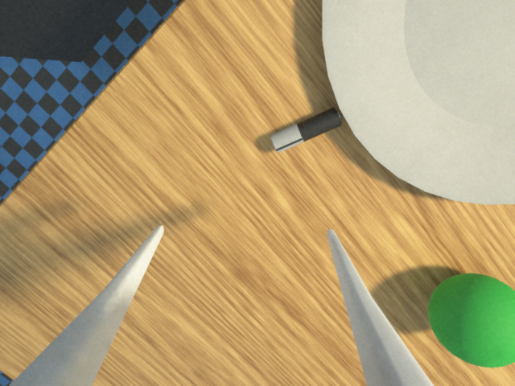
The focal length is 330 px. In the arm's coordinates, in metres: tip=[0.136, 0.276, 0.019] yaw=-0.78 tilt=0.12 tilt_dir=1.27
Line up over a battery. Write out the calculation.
Battery: at (306, 129)
Where the gripper would land: (257, 183)
Gap right in the picture ≈ 0.036 m
Gap up in the picture ≈ 0.045 m
Picture right, in the arm's axes = (cos(yaw), sin(yaw)) = (cos(-0.78), sin(-0.78)) = (0.711, -0.703)
Picture up, in the arm's axes = (-sin(yaw), cos(yaw)) = (0.703, 0.711)
Move = gap right × picture right + gap up × picture up = 0.036 × (0.711, -0.703) + 0.045 × (0.703, 0.711) = (0.057, 0.007) m
Target = tip + move = (0.136, 0.276) + (0.057, 0.007) = (0.193, 0.283) m
Distance to move = √(0.057² + 0.007²) = 0.057 m
Lined up already (within 0.02 m)? 0.057 ≥ 0.02, so no
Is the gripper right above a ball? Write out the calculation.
Ball: at (475, 319)
Where the gripper would land: (257, 183)
Gap right in the picture ≈ 0.155 m
Gap up in the picture ≈ -0.074 m
Picture right, in the arm's axes = (cos(yaw), sin(yaw)) = (cos(-0.78), sin(-0.78)) = (0.711, -0.703)
Picture up, in the arm's axes = (-sin(yaw), cos(yaw)) = (0.703, 0.711)
Move = gap right × picture right + gap up × picture up = 0.155 × (0.711, -0.703) + (-0.074) × (0.703, 0.711) = (0.058, -0.162) m
Target = tip + move = (0.136, 0.276) + (0.058, -0.162) = (0.194, 0.114) m
Distance to move = √(0.058² + (-0.162)²) = 0.172 m
Lined up (within 0.02 m)? 0.172 ≥ 0.02, so no
